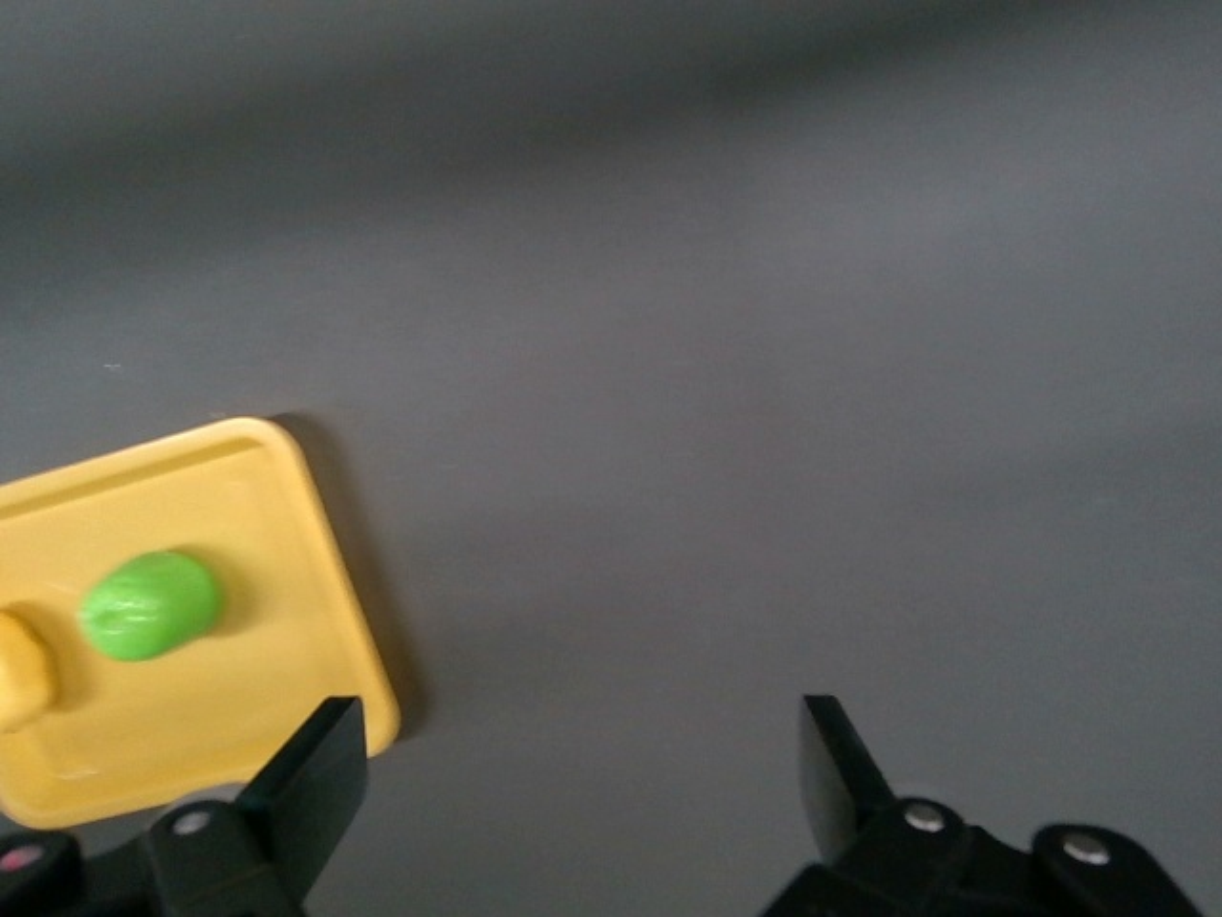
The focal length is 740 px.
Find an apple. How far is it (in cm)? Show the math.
Position in the image: (149, 606)
Edges: (128, 561), (170, 649)
Size in pixels = sqrt((170 - 128)**2 + (649 - 561)**2) = 98 px
Real size ~ 6.8 cm
Depth = focal length * real size / size in pixels = 740 * 6.8 / 98 = 51.3 cm
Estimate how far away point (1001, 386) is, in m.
0.494
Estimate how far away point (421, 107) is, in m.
0.470
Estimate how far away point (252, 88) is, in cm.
47.2
